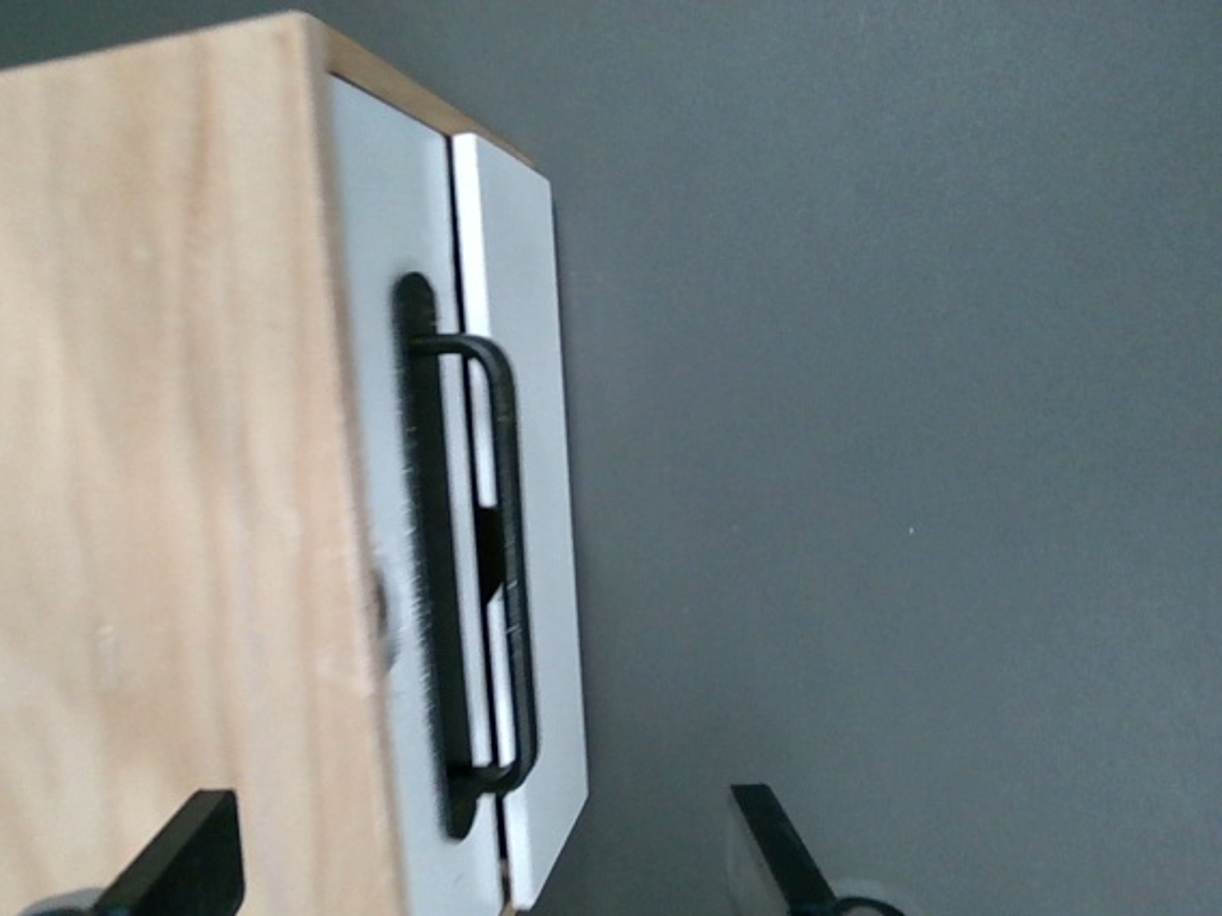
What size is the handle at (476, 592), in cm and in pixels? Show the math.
True size ≈ 17.3 cm
Edges: (454, 335), (494, 795)
Apparent size = √((494 - 454)² + (795 - 335)²) = 462 px
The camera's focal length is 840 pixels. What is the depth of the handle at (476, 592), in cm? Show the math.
Depth = focal length · true size / apparent size = 840 · 17.3 / 462 = 31.5 cm
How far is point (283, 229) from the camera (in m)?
0.230
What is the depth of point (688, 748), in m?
0.451
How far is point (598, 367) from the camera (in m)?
0.424
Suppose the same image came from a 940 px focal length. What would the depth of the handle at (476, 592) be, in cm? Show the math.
Depth = focal length · true size / apparent size = 940 · 17.3 / 462 = 35.2 cm
